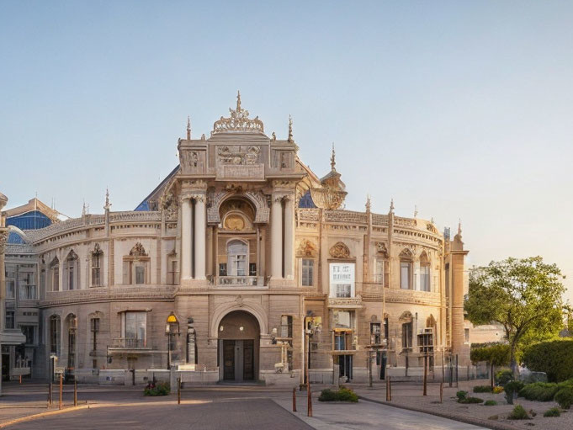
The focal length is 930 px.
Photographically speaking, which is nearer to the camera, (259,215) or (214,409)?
(214,409)

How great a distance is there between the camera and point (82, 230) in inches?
2899

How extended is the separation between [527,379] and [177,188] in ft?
91.7

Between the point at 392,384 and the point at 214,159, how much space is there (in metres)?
20.9

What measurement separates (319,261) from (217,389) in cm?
1564

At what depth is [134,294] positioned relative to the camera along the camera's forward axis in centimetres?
7065

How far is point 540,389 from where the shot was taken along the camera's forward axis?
44.5 meters

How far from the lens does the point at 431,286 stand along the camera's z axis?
79.8 meters

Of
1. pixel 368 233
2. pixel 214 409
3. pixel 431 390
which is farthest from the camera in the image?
pixel 368 233

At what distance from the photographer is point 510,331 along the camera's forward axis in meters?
80.2

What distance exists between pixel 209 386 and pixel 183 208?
12771 millimetres

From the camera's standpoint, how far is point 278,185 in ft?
217

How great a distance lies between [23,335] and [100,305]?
10.7 meters

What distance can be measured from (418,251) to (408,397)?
27.8 m

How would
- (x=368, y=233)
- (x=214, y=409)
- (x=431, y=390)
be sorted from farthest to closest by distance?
(x=368, y=233), (x=431, y=390), (x=214, y=409)

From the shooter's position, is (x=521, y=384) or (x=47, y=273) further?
(x=47, y=273)

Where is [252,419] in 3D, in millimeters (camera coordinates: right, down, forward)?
(-1355, 8026, 36510)

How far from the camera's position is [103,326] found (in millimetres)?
71356

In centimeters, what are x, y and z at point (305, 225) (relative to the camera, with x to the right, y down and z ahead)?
(142, 84, 7181)

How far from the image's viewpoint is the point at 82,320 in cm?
7297

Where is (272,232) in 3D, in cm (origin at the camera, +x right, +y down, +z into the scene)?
(-101, 125, 6564)

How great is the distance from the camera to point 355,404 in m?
47.0

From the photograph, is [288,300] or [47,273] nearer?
[288,300]
